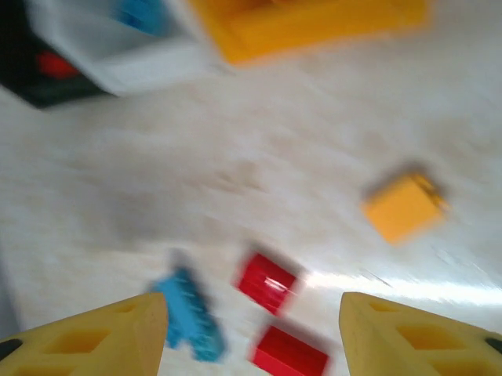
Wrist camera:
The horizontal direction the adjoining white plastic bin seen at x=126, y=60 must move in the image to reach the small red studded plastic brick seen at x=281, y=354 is right.
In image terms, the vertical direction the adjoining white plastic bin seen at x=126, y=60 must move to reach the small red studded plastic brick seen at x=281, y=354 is down.
